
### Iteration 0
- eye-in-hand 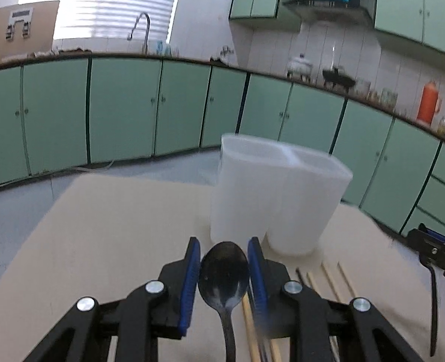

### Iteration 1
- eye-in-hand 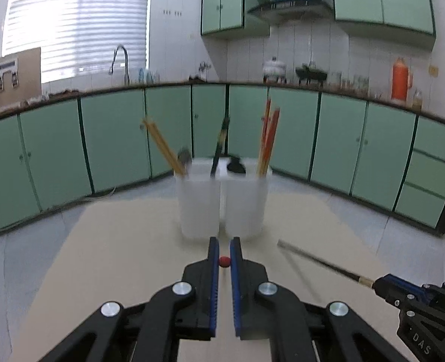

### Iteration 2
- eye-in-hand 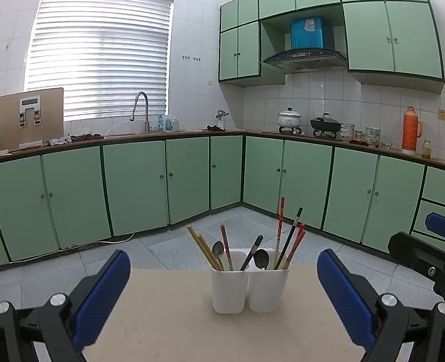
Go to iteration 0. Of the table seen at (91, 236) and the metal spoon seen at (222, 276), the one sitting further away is the table.
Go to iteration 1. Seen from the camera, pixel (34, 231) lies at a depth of 109.5 centimeters.
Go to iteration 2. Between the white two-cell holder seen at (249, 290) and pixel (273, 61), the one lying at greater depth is pixel (273, 61).
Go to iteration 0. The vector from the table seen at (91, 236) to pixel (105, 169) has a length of 136.3 centimeters.
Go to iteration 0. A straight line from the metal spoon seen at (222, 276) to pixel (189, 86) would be 170.4 centimeters long.
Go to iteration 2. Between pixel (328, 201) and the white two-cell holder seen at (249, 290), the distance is 149.1 centimeters.
